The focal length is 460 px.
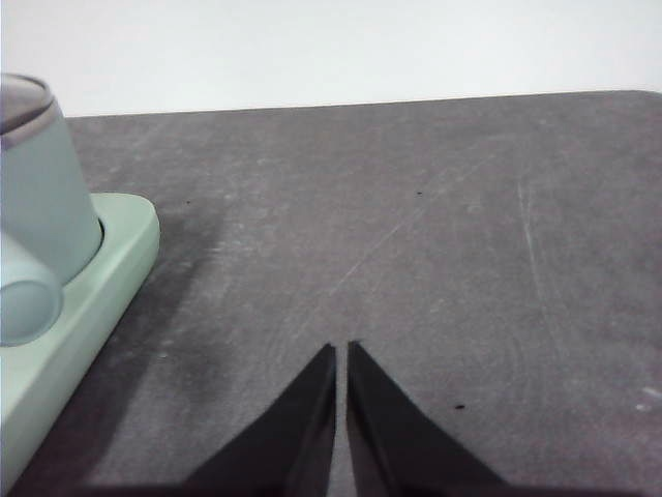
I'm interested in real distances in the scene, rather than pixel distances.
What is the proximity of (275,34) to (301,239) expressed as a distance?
0.384 m

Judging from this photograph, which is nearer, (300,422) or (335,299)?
(300,422)

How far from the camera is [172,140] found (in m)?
0.601

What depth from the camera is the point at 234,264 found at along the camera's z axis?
36.5 cm

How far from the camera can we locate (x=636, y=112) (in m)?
0.599

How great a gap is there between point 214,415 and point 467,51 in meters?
0.585

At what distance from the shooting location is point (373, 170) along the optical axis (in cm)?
49.5

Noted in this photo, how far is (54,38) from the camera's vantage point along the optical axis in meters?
0.653

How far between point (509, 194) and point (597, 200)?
74mm

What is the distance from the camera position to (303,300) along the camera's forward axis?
32.5cm

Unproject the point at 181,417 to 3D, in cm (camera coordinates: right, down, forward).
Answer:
(-8.4, 9.1, 25.0)

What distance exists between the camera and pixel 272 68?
66.6 cm

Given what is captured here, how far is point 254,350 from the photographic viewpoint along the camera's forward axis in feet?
0.946

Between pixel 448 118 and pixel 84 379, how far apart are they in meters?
0.514

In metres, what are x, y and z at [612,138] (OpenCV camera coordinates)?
(0.310, -0.124, 0.531)

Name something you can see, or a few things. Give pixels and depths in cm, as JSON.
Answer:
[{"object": "steamer", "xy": [36, 196], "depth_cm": 23.7}]

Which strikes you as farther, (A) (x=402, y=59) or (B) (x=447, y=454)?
(A) (x=402, y=59)

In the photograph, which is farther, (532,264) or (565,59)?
(565,59)
